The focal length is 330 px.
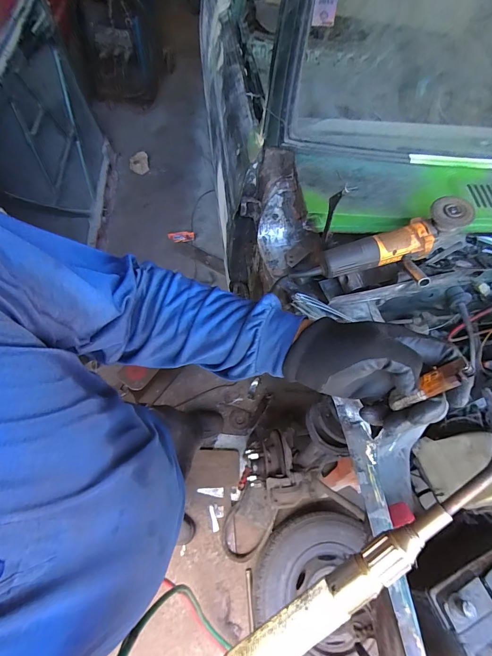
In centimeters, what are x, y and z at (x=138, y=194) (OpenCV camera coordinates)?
(-65.7, -81.6, 200.6)

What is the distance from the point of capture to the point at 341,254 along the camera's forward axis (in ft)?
2.040

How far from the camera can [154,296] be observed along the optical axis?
36.1 cm

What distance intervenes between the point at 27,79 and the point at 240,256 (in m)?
1.135

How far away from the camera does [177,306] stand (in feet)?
1.176

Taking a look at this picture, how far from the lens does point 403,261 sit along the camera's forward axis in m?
0.644

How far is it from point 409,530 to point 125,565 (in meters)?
0.271

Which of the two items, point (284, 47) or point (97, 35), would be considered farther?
point (97, 35)

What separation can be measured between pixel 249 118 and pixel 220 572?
1.561 metres

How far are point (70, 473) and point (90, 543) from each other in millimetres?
82

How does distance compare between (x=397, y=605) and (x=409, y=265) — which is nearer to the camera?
(x=397, y=605)

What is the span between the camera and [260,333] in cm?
33.1

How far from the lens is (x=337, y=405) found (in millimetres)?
536

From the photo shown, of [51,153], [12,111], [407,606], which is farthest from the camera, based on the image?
[51,153]

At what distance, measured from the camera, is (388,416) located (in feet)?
1.058

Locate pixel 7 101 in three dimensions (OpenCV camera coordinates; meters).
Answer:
(-0.848, -0.805, 1.165)

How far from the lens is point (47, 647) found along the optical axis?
0.807 ft

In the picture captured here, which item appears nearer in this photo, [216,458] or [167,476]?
[167,476]

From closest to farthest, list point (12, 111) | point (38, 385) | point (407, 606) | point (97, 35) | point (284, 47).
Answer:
point (38, 385) → point (407, 606) → point (284, 47) → point (12, 111) → point (97, 35)

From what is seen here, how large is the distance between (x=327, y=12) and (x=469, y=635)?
1.125m

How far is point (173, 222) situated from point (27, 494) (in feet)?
6.268

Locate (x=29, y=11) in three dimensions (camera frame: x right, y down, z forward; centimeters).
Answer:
(-81.1, -118.7, 122.9)

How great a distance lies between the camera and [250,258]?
985 millimetres
